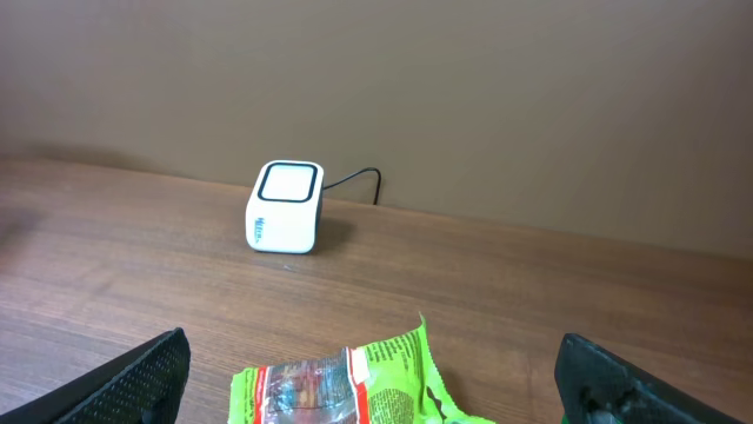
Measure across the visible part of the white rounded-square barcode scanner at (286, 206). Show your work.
Actual size: about 9.3 cm
Edge pixels: (248, 204), (320, 209)
Apparent size = sqrt((320 - 248)^2 + (209 - 204)^2) = 72 px
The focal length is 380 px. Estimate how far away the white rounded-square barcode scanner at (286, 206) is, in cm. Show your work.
Distance = focal length * actual size / apparent size = 380 * 9.3 / 72 = 49.1 cm
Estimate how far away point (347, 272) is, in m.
0.462
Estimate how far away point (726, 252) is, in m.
0.555
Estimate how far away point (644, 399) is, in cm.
6.5
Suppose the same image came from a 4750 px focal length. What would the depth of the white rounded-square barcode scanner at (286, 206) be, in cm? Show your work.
Distance = focal length * actual size / apparent size = 4750 * 9.3 / 72 = 613.5 cm
